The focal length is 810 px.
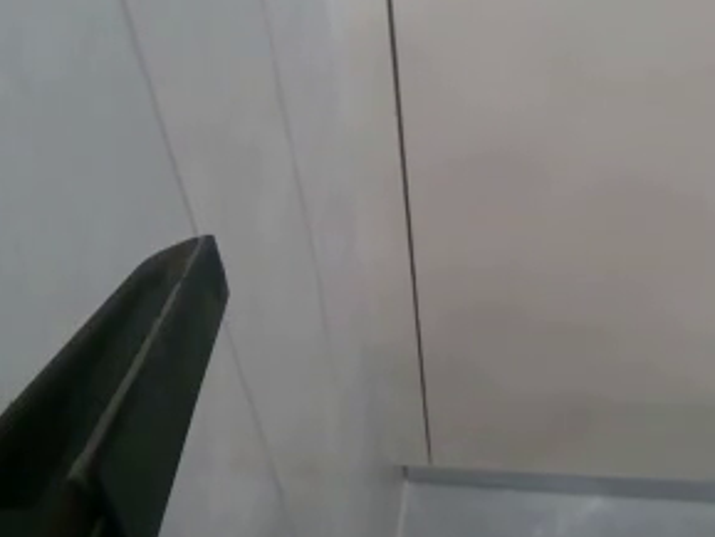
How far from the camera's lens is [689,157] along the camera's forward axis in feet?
1.450

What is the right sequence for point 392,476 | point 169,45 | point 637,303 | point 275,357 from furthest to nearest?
point 392,476, point 637,303, point 275,357, point 169,45

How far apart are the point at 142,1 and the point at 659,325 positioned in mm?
437

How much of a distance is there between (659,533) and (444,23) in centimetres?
56.7

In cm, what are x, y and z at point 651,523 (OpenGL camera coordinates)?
(28.7, -24.9, -75.2)

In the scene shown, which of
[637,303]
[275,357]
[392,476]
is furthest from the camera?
[392,476]

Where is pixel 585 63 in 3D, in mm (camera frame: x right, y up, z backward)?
(117, 106, -408)

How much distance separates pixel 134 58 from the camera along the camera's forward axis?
0.681ft

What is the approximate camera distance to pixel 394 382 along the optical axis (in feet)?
2.019

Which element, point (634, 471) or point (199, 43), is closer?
point (199, 43)

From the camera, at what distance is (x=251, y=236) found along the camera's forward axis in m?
0.311

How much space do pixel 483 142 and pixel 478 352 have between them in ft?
0.623

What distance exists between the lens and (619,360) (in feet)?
1.880

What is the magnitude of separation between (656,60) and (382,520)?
0.447 meters

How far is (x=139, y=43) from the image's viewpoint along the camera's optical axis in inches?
8.26

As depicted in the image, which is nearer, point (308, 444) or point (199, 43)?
point (199, 43)

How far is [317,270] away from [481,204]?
118 millimetres

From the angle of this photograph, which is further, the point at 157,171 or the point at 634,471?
the point at 634,471

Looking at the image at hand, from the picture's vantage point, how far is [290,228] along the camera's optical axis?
36.3 centimetres

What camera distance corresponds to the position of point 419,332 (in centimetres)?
57.4

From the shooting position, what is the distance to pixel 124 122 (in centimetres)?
20.6

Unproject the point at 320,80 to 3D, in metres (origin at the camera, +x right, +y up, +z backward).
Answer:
(-0.016, 0.089, -0.392)

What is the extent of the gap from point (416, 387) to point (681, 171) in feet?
0.874
